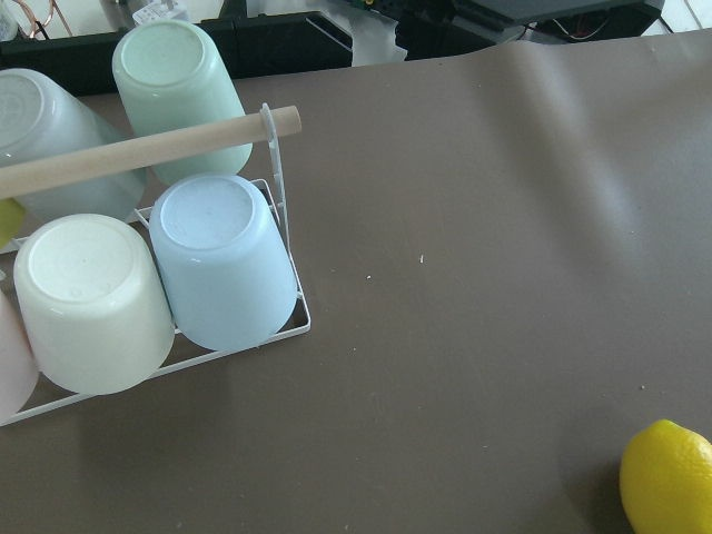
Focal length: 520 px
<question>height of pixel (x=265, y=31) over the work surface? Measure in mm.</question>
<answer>~33 millimetres</answer>
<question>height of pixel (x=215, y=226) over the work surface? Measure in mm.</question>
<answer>~159 millimetres</answer>
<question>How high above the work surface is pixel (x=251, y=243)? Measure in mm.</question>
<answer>~157 millimetres</answer>
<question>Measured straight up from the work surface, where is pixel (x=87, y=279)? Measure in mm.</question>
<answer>~161 millimetres</answer>
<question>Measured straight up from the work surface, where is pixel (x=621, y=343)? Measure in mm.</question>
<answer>~0 millimetres</answer>
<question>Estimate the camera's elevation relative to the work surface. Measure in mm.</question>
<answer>~387 millimetres</answer>
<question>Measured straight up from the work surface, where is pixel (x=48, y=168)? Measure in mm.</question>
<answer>~169 millimetres</answer>
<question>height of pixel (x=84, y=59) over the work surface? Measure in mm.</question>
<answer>~25 millimetres</answer>
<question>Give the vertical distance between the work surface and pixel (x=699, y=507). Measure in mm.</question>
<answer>~63 millimetres</answer>
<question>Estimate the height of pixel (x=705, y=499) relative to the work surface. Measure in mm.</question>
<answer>~65 millimetres</answer>
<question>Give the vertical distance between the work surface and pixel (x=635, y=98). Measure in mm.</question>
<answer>~0 millimetres</answer>
